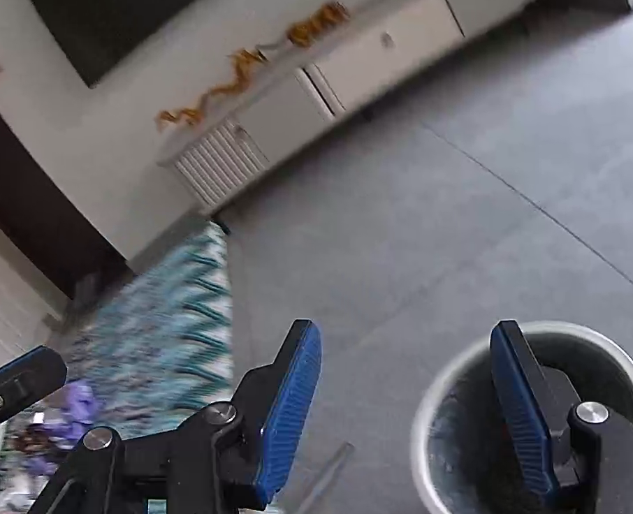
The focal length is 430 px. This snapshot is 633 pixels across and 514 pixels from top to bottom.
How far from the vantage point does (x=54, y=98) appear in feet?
5.019

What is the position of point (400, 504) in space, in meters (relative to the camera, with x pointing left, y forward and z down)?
(-0.130, 0.682, 0.457)

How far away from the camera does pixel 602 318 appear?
0.683 meters

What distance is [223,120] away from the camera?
1524 mm

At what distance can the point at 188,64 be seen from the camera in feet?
5.247

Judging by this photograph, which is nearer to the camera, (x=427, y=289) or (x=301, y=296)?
(x=427, y=289)

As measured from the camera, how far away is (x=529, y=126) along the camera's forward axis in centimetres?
113.9

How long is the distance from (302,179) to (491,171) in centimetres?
79.4

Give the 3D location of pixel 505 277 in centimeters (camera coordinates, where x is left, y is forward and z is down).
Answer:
(-41.4, 88.3, 5.1)

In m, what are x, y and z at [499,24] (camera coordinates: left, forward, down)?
(-0.793, 1.605, -1.056)

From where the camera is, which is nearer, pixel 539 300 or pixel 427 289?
pixel 539 300

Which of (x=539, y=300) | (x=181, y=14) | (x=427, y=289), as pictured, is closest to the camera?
(x=539, y=300)

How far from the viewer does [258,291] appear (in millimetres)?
1377

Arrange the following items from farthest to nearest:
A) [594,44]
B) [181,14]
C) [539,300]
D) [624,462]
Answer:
[181,14]
[594,44]
[539,300]
[624,462]

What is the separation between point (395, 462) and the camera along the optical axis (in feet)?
2.463

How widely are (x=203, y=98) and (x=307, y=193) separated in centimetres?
63.2

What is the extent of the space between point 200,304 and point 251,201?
137.3 cm

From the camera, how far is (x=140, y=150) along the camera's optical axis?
5.754ft

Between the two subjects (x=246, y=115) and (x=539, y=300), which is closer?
(x=539, y=300)

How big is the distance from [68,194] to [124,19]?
838mm

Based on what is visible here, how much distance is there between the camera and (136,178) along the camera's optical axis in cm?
182.1

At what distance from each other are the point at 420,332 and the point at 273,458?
2.906 feet

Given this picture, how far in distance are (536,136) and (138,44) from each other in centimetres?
151.7
